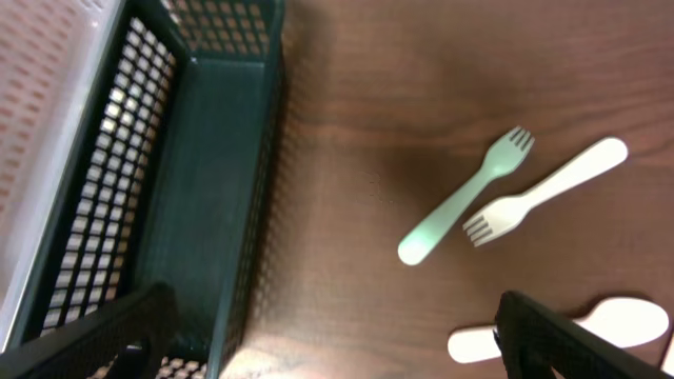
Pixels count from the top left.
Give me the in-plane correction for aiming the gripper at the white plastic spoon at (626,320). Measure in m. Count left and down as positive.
(-0.219, +0.126)

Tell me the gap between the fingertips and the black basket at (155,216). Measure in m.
0.258

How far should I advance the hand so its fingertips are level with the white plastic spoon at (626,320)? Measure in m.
0.120

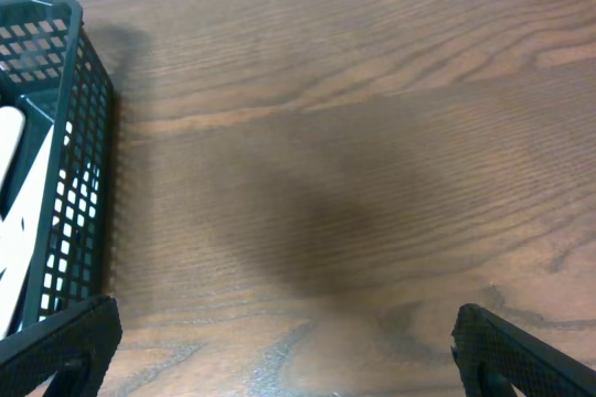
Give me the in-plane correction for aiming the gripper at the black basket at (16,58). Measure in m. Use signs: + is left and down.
(+0.246, -0.052)

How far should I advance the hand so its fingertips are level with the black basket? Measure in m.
0.272

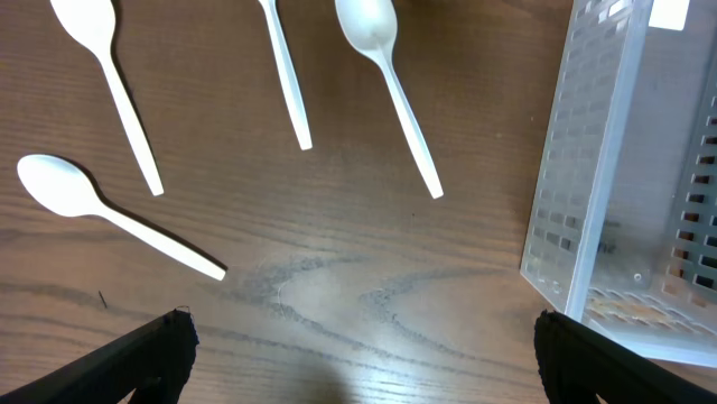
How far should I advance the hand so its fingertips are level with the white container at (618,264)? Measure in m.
0.155

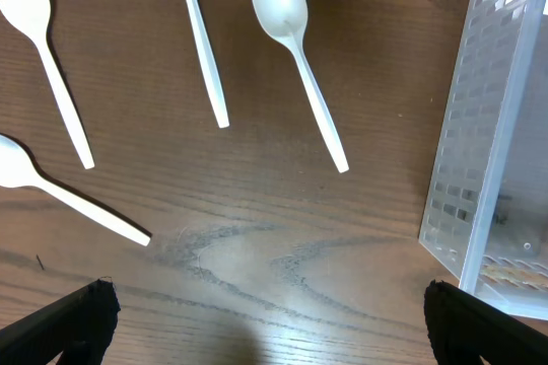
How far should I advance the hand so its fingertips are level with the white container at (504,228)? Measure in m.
0.155

